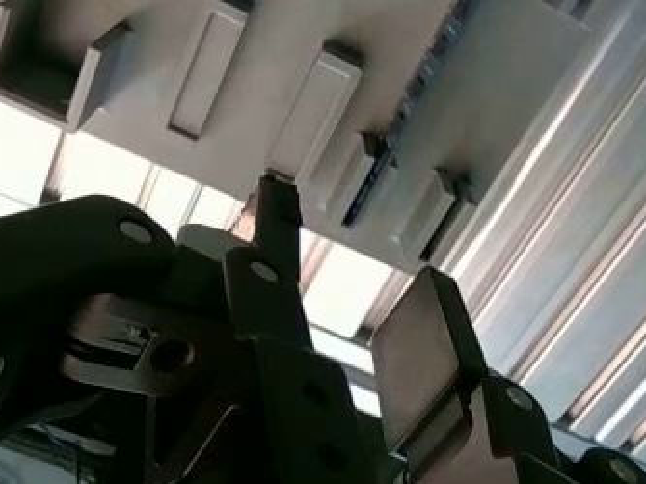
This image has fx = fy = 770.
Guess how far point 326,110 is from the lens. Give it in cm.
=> 30.7 cm
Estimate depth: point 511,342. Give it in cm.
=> 37.3 cm
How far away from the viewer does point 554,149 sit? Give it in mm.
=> 329 mm
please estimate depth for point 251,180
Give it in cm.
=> 32.7 cm
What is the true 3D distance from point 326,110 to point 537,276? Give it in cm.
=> 12.8 cm
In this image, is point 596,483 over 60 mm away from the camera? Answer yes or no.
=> yes
